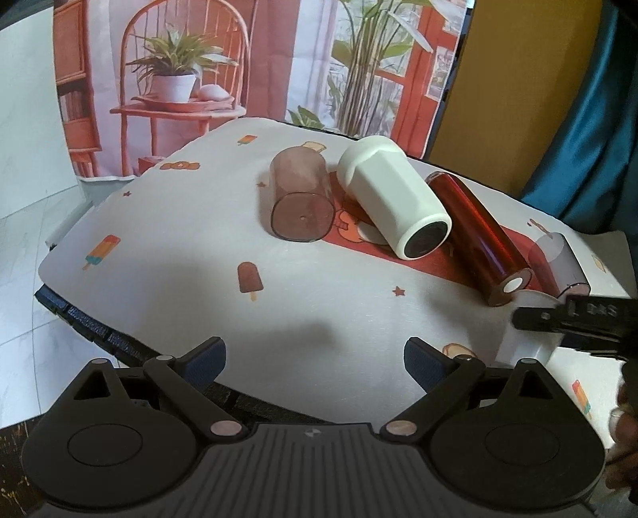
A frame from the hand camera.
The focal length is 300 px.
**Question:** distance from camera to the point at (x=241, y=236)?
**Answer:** about 30.4 cm

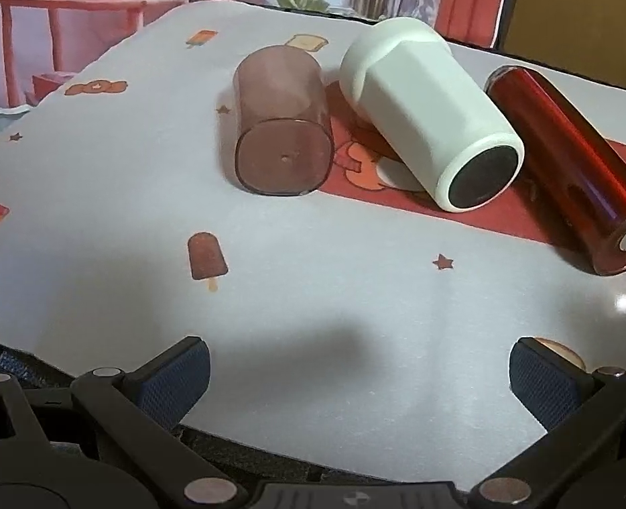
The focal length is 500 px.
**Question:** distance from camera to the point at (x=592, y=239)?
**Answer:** about 28.4 cm

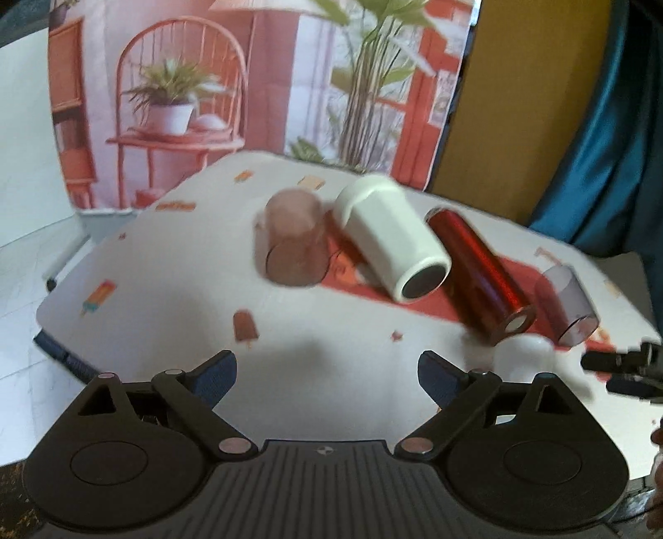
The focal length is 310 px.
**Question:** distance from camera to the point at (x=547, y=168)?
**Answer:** about 49.2 cm

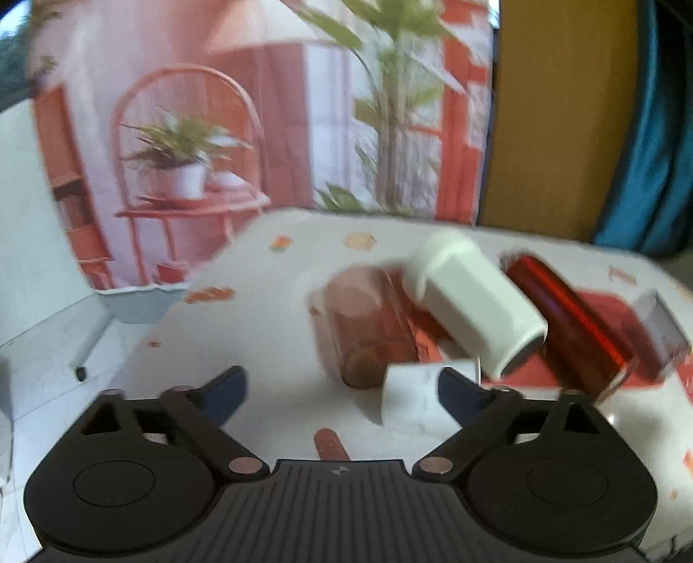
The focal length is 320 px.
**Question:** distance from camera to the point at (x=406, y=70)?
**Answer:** about 54.2 cm

